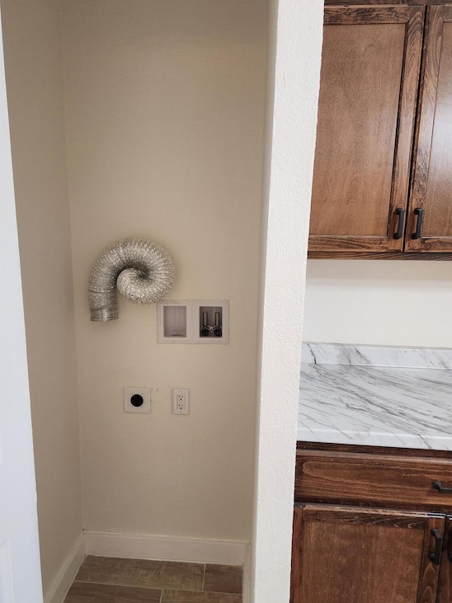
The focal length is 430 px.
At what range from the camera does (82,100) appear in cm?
182

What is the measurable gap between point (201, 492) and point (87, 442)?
0.60 m

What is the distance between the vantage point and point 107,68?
1.79 metres

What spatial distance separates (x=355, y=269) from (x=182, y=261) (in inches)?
29.0

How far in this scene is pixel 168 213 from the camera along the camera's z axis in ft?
6.17

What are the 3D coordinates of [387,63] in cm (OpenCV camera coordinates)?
(53, -78, 145)

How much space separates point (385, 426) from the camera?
132cm

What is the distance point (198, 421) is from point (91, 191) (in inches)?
44.7

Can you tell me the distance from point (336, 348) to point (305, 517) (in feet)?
2.51

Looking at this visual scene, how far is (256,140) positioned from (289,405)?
3.84 feet

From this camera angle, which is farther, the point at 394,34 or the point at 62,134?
the point at 62,134

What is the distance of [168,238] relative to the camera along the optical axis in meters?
1.89

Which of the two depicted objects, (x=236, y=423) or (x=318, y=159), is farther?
(x=236, y=423)

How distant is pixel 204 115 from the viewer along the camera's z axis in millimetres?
1811

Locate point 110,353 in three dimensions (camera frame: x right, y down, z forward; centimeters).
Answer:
(-53, 24, 198)

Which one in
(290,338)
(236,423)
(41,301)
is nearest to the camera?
(290,338)

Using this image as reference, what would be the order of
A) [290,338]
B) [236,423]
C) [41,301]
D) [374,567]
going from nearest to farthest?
[290,338]
[374,567]
[41,301]
[236,423]

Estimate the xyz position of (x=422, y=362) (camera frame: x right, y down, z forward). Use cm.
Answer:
(84, 26, 188)

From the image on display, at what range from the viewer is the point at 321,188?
5.01 ft

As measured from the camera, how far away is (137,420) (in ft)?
6.61

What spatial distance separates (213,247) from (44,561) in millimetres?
1450

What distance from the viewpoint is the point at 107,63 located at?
1791 mm

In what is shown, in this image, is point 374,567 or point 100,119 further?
point 100,119
